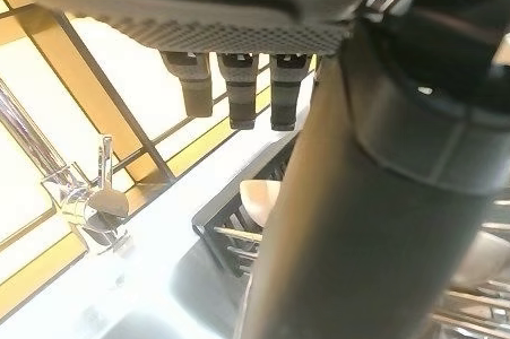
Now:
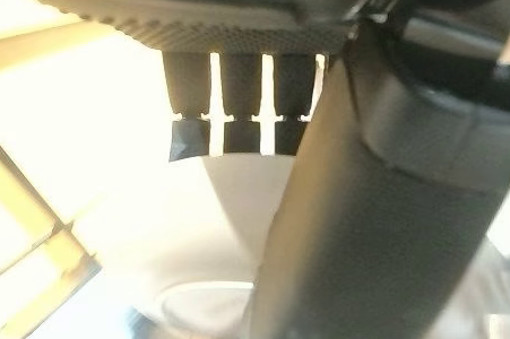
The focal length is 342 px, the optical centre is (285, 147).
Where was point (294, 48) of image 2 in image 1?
on the gripper
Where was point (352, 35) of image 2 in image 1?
on the gripper
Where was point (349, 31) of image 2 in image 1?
on the gripper
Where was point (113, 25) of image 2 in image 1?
on the gripper
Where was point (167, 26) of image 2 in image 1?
on the gripper
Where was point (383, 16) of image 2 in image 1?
on the gripper
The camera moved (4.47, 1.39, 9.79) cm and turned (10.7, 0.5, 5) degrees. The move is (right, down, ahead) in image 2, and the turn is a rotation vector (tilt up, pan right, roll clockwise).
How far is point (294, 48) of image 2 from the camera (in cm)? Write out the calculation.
In image 1: it moves with the camera, so can't triangulate
Depth ≈ 8.4 cm
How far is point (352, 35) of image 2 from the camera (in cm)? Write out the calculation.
In image 1: it moves with the camera, so can't triangulate
Depth ≈ 5.9 cm
